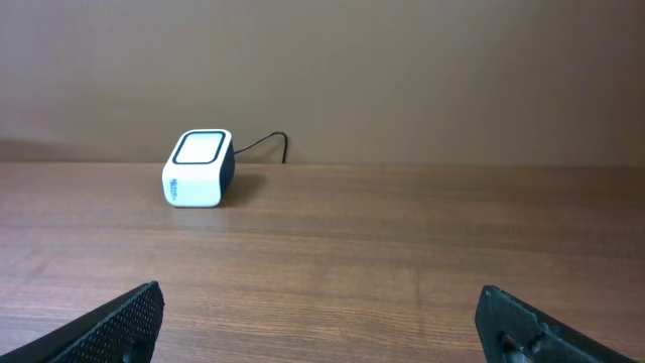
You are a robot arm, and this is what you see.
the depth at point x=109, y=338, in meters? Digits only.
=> 0.071
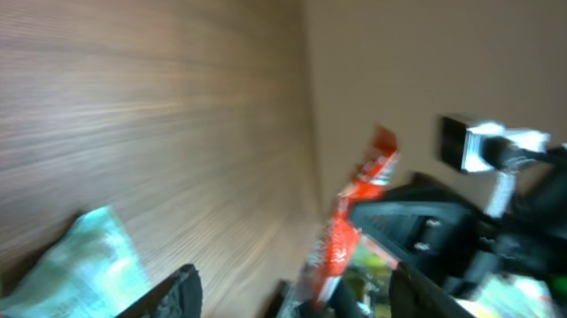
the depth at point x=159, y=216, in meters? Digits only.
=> 0.310
